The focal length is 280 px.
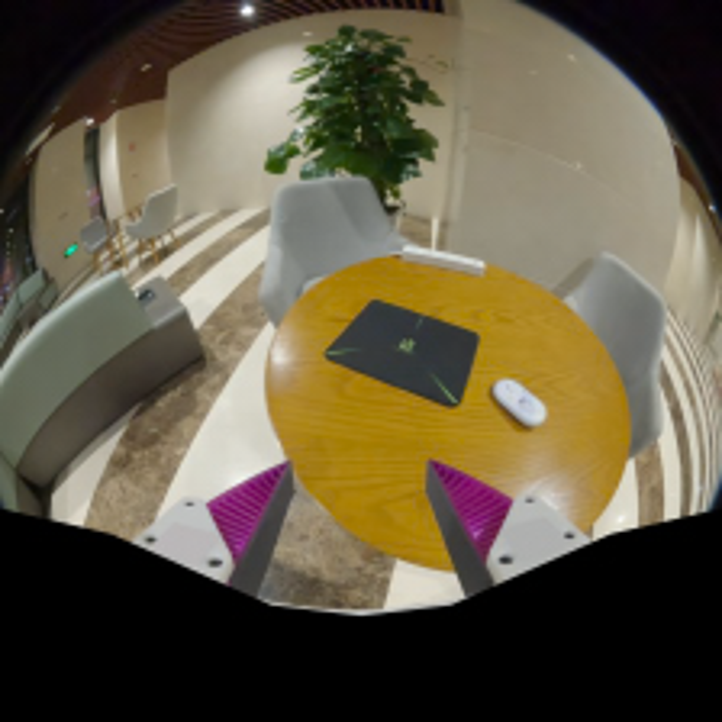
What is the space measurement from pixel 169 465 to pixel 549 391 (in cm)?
144.1

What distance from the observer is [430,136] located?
1.372 m

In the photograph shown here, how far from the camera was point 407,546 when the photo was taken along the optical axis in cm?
27.6

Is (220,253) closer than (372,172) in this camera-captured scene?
No

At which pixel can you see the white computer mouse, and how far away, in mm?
(520, 401), 406 mm

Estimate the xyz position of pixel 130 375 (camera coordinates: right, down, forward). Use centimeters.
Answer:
(-118.4, 7.9, 107.3)

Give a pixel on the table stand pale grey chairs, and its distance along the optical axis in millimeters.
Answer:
[323,227], 1193 millimeters

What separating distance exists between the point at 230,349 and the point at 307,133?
4.764 feet

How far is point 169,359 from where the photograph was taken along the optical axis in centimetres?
128.0

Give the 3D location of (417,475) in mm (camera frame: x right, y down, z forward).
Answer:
(74, 153, 347)

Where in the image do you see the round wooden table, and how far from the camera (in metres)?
(388, 452), 0.371 metres

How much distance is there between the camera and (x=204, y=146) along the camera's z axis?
3.020 m

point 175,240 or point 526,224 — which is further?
point 175,240

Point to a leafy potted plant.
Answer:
(362,98)

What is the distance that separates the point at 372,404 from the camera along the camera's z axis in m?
0.428

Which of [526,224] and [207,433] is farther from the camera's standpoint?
[207,433]

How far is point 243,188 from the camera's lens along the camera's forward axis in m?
3.633

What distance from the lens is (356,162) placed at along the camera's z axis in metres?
1.304

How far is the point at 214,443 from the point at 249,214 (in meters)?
3.747

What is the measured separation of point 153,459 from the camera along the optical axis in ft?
3.345

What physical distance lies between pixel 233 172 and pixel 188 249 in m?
1.774
